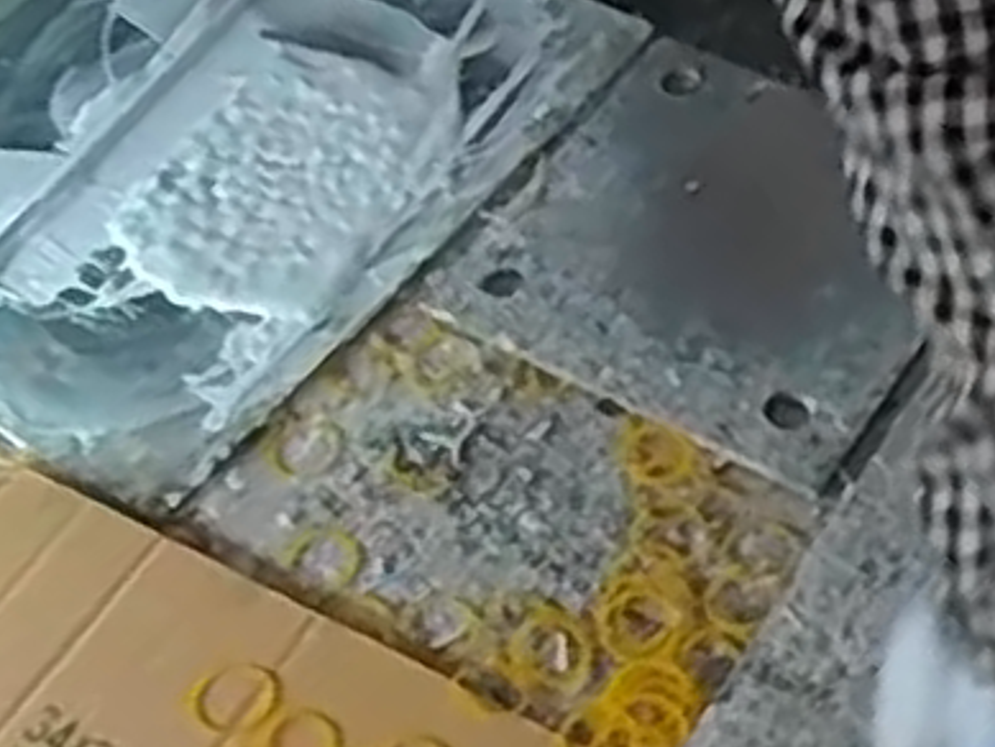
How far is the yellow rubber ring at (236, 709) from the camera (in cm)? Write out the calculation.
Endpoints: (187, 698), (282, 698)
Actual size ≈ 3.4 cm
Size in the image = 282 - 187 = 95 px
Focal length ≈ 1640 px
Distance from the camera = focal length * actual size / size in the image = 1640 * 3.4 / 95 = 58.7 cm
